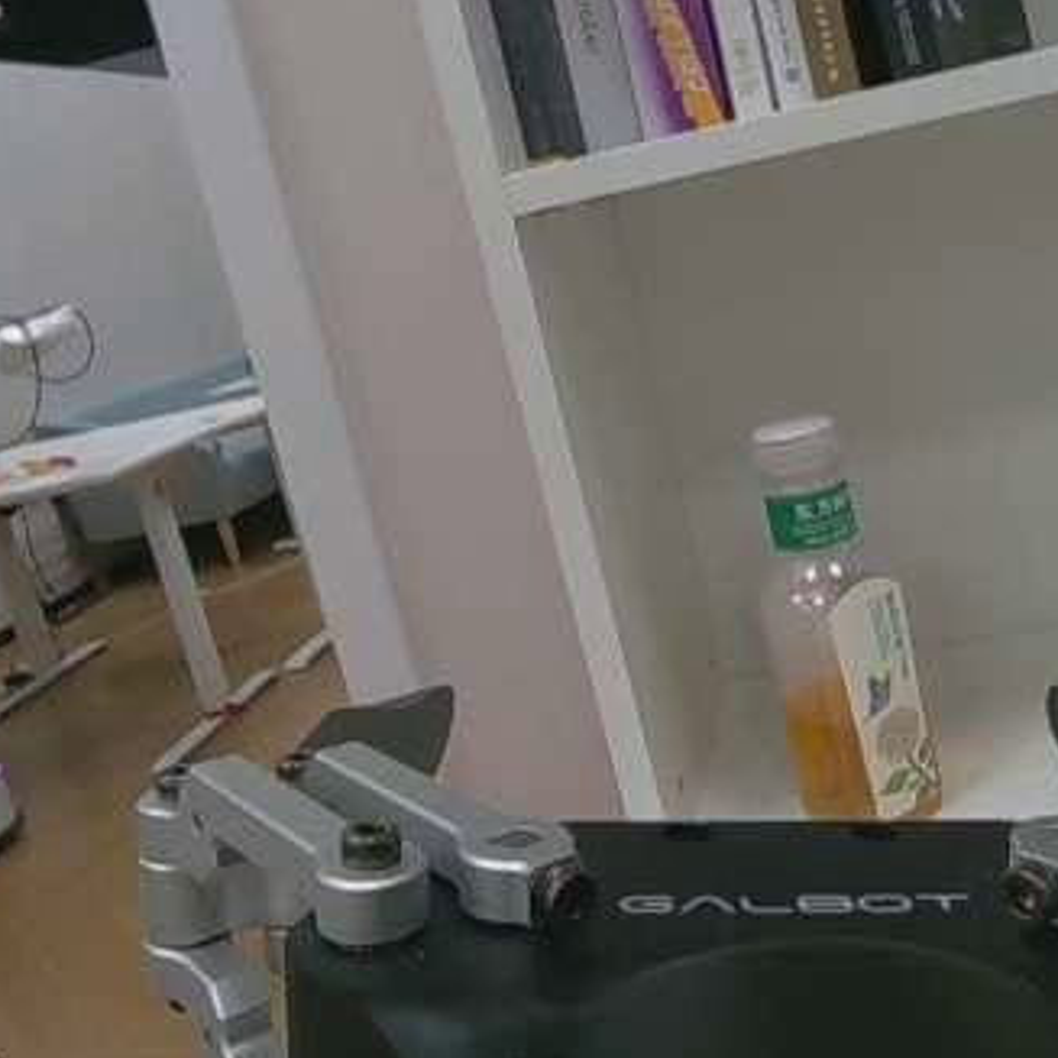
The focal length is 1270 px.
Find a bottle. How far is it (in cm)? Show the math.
Location: (836, 629)
Edges: (765, 637), (904, 607)
Span in the image = √((904 - 765)² + (637 - 607)²) = 142 px
True span ≈ 6.6 cm
Depth = focal length · true span / span in the image = 1270 · 6.6 / 142 = 59.0 cm
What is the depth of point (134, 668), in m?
3.82
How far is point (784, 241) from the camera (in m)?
0.76
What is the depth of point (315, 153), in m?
0.79
